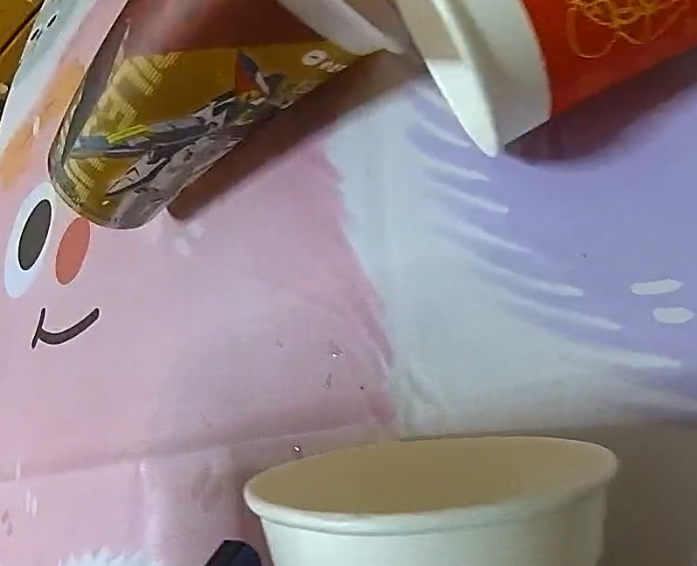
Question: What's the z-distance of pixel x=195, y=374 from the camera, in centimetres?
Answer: Pixel x=195, y=374 has a depth from the camera of 19 centimetres.

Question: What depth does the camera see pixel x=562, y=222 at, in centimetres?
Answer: Pixel x=562, y=222 sits 14 centimetres from the camera.

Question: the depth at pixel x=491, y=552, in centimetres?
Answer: Pixel x=491, y=552 has a depth from the camera of 7 centimetres.

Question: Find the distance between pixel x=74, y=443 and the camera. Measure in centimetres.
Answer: Pixel x=74, y=443 lies at roughly 23 centimetres from the camera.

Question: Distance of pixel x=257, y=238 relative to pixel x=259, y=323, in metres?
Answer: Pixel x=257, y=238 lies at a distance from pixel x=259, y=323 of about 0.03 metres.

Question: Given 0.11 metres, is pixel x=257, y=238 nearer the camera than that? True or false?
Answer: false

